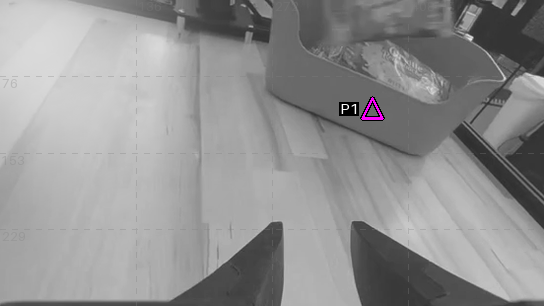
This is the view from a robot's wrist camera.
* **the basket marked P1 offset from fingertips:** Right: 0.083 m; up: 0.002 m; forward: 0.276 m
